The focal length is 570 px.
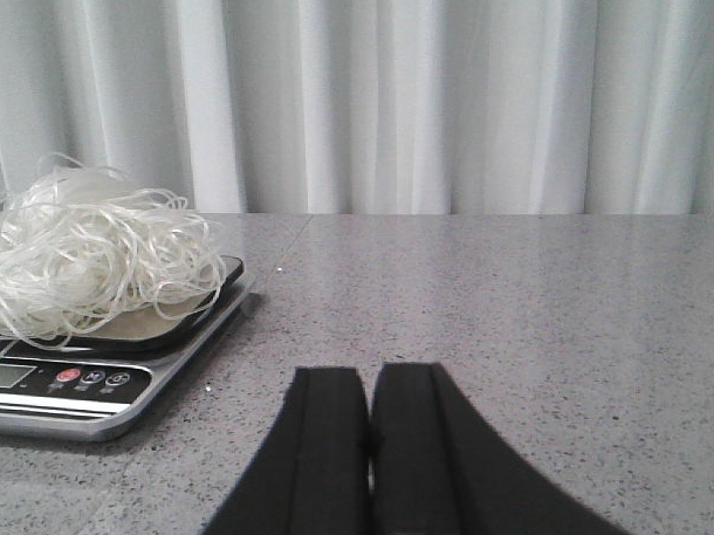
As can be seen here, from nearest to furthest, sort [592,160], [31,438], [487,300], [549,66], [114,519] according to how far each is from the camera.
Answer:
[114,519]
[31,438]
[487,300]
[549,66]
[592,160]

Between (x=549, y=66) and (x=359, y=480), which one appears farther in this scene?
(x=549, y=66)

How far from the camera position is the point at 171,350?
0.338 m

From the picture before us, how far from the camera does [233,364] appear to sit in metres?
0.369

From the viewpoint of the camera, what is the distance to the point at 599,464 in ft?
0.901

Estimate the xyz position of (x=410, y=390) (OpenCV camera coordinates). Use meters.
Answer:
(0.009, 0.021, 0.099)

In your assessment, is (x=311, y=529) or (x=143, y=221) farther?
(x=143, y=221)

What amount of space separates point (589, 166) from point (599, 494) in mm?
518

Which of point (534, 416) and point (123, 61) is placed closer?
point (534, 416)

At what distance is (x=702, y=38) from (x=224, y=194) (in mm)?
576

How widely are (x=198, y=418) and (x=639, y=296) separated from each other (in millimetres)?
344

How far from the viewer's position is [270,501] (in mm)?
72

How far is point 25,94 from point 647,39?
739 mm

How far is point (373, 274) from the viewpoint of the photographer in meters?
0.520

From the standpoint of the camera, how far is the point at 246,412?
317 mm

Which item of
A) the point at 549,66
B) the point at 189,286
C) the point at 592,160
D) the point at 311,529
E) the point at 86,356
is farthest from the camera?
the point at 592,160

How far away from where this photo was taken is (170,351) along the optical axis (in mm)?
337

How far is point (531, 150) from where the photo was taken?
0.689 metres

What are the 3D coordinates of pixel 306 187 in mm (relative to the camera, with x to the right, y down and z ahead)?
(-65, -102, 735)

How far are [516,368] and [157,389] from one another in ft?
0.690

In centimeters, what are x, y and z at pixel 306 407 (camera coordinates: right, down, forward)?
(-0.8, 2.2, 9.3)

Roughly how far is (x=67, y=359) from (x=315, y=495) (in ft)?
1.012

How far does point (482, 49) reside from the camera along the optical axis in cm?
65.9
